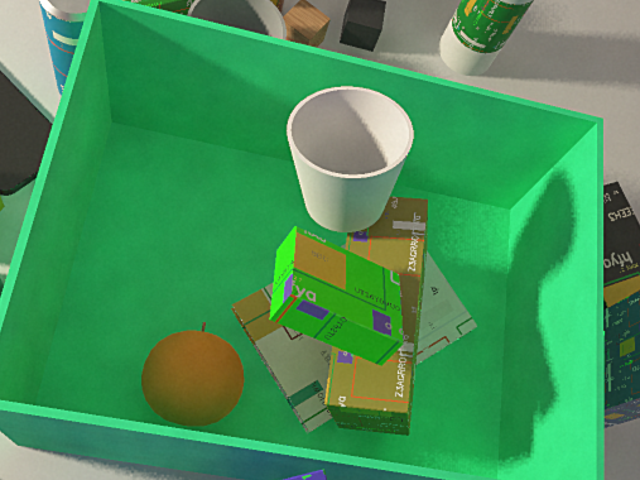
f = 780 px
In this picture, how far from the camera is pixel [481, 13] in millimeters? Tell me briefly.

Measured from the camera, pixel [481, 13] is 745 mm away.

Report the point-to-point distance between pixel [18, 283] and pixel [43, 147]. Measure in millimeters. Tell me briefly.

Between pixel [18, 283] and pixel [43, 147], the distance is 236 mm.

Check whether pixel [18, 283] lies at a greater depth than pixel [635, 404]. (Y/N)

N

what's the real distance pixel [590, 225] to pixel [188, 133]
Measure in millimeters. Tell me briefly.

Straight-line distance, pixel [590, 225] to pixel [188, 133]: 362 mm.

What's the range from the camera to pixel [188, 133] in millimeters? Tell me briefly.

Pixel [188, 133] has a depth from the camera of 722 mm.

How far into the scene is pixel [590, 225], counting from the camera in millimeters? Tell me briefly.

Measured from the camera, pixel [590, 225] is 592 mm away.

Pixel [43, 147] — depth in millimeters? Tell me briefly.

The camera sees pixel [43, 147] at a depth of 695 mm.

